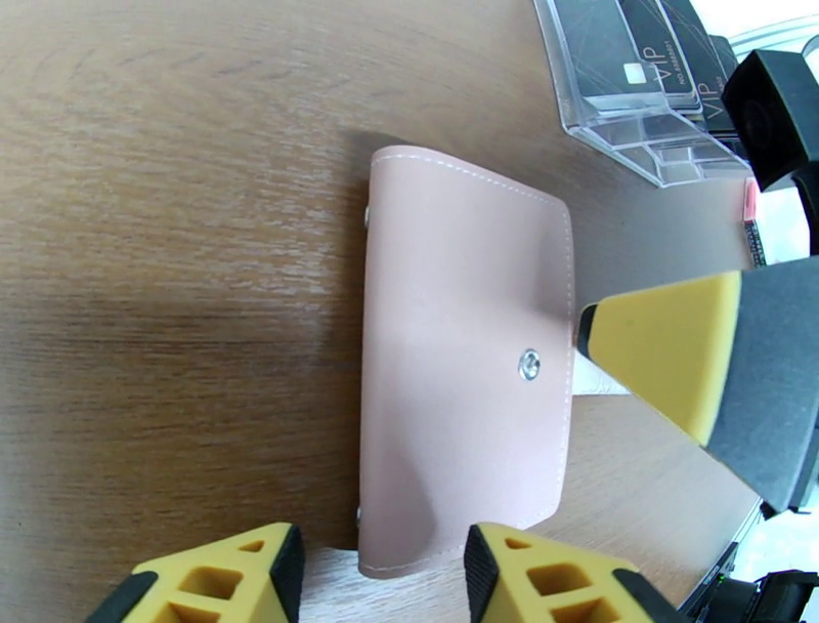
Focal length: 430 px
If a laser pointer's dot moved from the cards seen at (654, 51) to the pink wallet seen at (461, 359) on a screen displaying this picture, would it travel left or right?
left
If something struck the cards seen at (654, 51) on its right as seen in the photo, would the cards seen at (654, 51) move toward the edge or the middle of the frame?
the middle
